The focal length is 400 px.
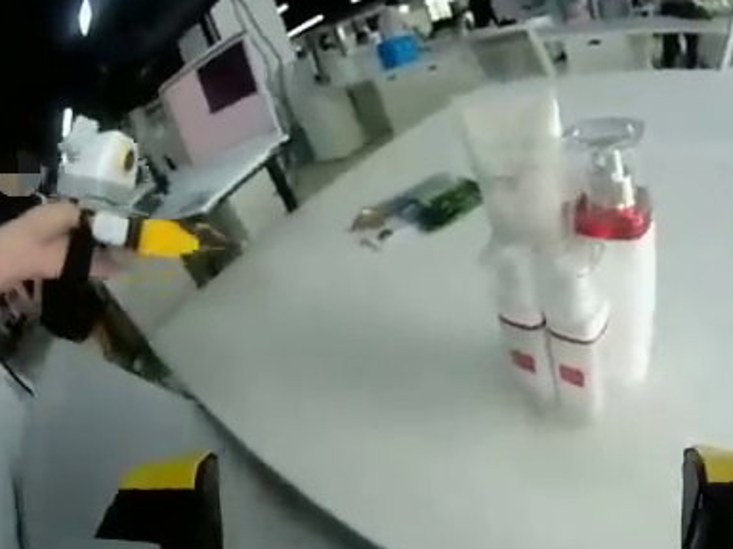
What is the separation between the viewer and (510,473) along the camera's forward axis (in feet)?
0.689

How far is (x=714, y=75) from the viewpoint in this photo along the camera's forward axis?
623 millimetres

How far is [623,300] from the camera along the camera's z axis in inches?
6.72

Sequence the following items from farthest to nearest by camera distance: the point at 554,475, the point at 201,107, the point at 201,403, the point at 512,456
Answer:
the point at 201,107, the point at 201,403, the point at 512,456, the point at 554,475

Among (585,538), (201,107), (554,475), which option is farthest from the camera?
(201,107)

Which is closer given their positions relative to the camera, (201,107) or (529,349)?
(529,349)

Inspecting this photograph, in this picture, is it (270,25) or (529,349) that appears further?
(270,25)

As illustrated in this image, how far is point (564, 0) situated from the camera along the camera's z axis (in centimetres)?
353.0

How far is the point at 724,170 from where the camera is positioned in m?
0.337

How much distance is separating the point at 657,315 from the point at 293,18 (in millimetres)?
5629

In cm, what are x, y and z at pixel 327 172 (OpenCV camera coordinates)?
(-39.7, -97.7, 382.5)

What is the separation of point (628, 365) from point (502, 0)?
526.5cm

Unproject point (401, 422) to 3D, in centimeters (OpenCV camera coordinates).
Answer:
(2.3, 10.7, 27.9)

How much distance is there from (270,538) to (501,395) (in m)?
0.205

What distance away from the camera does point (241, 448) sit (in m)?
0.339

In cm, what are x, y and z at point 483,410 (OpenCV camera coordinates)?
(7.7, 9.4, 25.6)

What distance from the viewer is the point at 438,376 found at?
0.301 m

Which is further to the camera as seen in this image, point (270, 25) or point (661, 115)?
point (270, 25)

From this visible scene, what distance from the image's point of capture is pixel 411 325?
366 mm

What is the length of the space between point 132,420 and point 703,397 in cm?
44.5

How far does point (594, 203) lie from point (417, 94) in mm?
2946

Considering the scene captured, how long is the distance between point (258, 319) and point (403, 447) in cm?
29.3

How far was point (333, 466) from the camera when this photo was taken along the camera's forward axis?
0.896 feet
